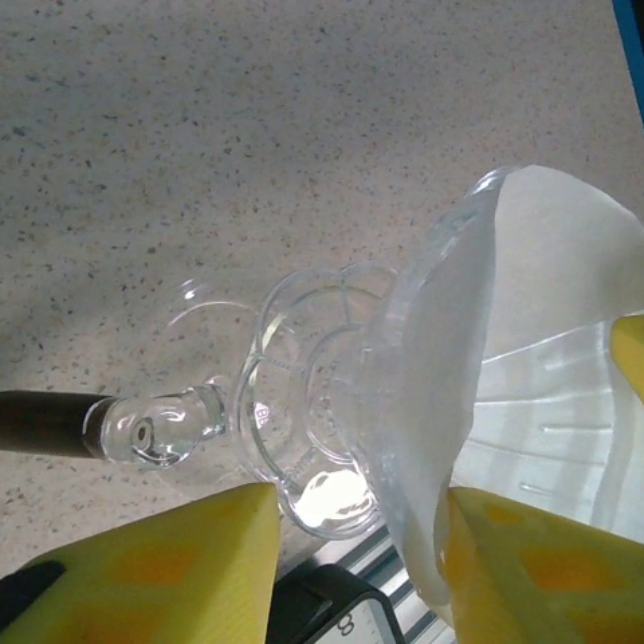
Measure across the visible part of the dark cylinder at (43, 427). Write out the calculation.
Physical span ~ 2.0 cm
Opposite edges: (41, 453), (46, 392)
Span in the image = sqrt((46 - 41)**2 + (453 - 392)**2) = 61 px
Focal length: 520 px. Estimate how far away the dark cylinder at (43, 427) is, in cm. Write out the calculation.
Depth = focal length * physical span / span in the image = 520 * 2.0 / 61 = 17.0 cm
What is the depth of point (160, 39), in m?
0.267
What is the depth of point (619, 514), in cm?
13.9
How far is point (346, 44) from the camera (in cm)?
33.7
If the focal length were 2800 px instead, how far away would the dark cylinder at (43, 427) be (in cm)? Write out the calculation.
Depth = focal length * physical span / span in the image = 2800 * 2.0 / 61 = 91.8 cm
